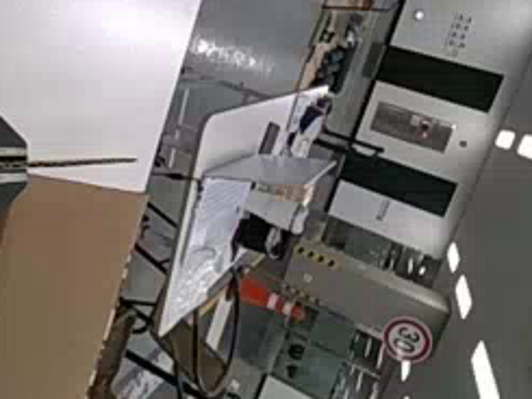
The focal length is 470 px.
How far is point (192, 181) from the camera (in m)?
1.034
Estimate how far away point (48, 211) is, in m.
0.242
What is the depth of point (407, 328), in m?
4.465
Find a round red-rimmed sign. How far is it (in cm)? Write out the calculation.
Location: (409, 335)
Endpoints: (386, 334), (430, 345)
Apparent size = sqrt((430 - 386)^2 + (345 - 334)^2) = 45 px
True size: about 40.6 cm
Depth = focal length * true size / apparent size = 470 * 40.6 / 45 = 424.0 cm
